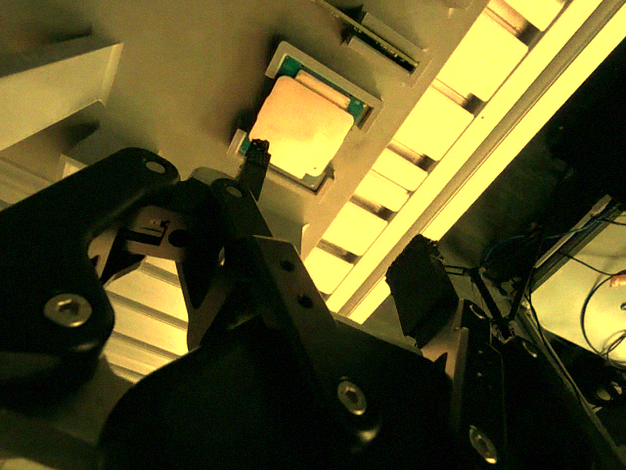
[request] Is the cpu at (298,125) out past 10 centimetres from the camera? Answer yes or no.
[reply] Yes
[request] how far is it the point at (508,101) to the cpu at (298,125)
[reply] Approx. 11.4 centimetres
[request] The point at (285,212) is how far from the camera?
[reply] Approx. 23.8 centimetres
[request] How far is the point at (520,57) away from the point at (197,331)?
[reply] Approx. 20.1 centimetres
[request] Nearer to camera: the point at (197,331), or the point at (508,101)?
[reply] The point at (197,331)
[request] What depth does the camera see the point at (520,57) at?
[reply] Approx. 19.5 centimetres
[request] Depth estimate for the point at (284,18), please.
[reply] Approx. 18.1 centimetres
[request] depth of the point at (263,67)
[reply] Approx. 19.3 centimetres
